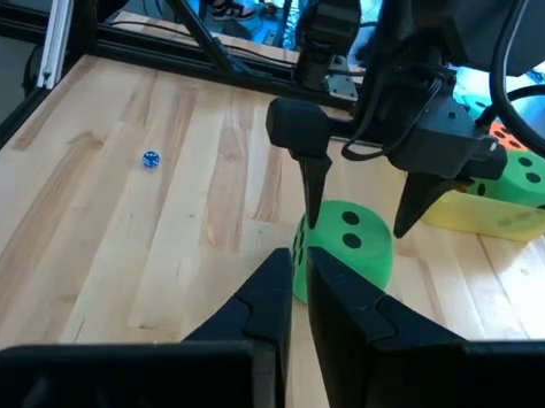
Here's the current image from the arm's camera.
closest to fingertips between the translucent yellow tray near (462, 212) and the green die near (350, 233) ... the green die
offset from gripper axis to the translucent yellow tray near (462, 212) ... right: 22.4 cm and down: 11.4 cm
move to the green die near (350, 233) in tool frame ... right: 5.8 cm, down: 8.4 cm and forward: 20.3 cm
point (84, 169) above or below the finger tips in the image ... above
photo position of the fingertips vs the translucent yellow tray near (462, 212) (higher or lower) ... lower
